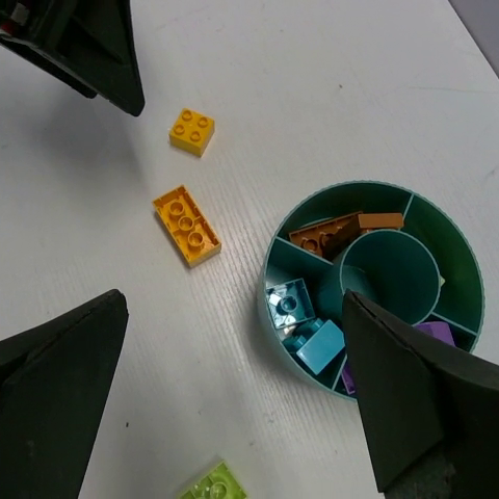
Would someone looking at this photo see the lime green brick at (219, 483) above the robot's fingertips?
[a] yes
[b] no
[b] no
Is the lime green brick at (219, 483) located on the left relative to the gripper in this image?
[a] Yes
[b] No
[a] Yes
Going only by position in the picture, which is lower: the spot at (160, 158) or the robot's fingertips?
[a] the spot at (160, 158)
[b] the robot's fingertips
[b] the robot's fingertips
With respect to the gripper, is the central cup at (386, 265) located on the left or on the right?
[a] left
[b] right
[b] right
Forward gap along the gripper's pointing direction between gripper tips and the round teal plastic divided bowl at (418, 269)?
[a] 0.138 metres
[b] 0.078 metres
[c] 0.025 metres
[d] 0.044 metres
[b] 0.078 metres
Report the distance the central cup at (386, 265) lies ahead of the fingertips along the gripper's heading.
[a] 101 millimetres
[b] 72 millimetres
[a] 101 millimetres
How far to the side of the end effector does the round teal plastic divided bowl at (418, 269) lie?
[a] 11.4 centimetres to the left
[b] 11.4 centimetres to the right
[b] 11.4 centimetres to the right
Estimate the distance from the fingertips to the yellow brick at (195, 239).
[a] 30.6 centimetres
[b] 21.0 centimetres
[b] 21.0 centimetres
